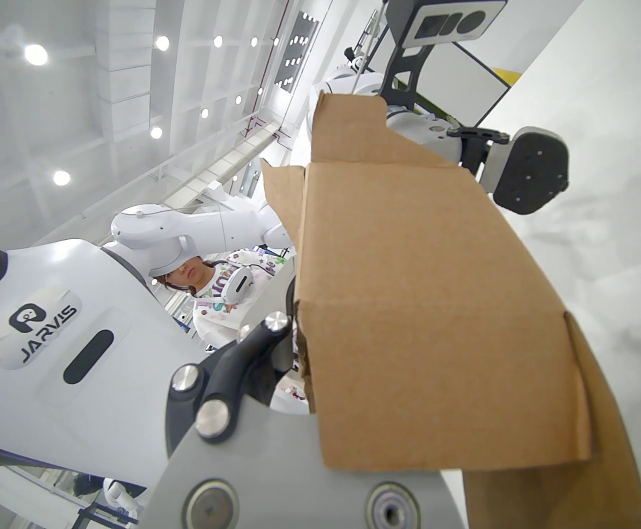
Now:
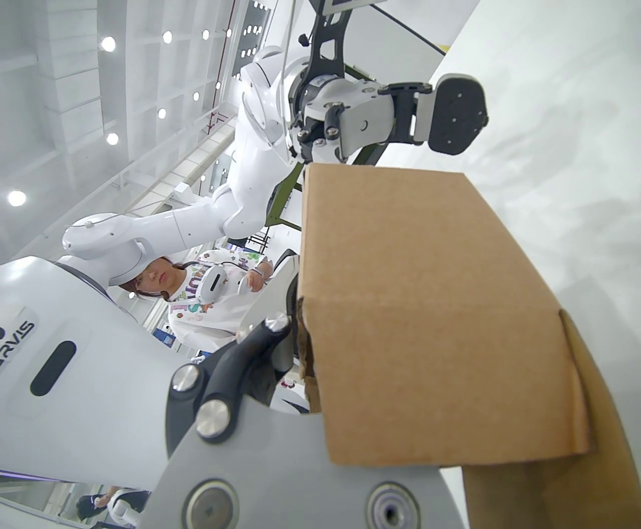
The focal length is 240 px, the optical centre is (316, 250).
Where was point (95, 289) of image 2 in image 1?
[138, 280]
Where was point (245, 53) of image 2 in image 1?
[289, 62]
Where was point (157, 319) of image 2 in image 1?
[173, 310]
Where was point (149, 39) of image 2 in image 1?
[200, 42]
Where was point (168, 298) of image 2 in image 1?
[195, 294]
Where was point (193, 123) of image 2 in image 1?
[232, 125]
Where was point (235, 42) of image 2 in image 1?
[281, 51]
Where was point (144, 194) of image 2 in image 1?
[179, 188]
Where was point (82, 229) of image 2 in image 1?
[132, 218]
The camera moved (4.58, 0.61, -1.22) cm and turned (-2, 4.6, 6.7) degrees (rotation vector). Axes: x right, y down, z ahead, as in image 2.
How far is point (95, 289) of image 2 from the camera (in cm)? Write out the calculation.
Same point in image 1: (138, 280)
Lens distortion: too large to triangulate
Estimated depth ≈ 36.2 cm
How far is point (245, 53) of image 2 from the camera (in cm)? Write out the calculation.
Same point in image 1: (289, 62)
Lens distortion: too large to triangulate
Estimated depth ≈ 518.9 cm
